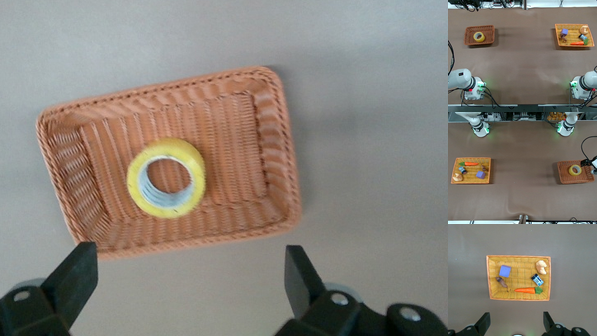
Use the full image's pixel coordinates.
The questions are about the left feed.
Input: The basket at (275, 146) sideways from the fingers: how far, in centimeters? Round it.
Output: right 10 cm
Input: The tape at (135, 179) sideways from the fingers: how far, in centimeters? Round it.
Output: left 10 cm
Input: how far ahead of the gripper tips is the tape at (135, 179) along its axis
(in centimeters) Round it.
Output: 30 cm
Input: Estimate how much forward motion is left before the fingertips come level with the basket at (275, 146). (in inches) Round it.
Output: 12 in
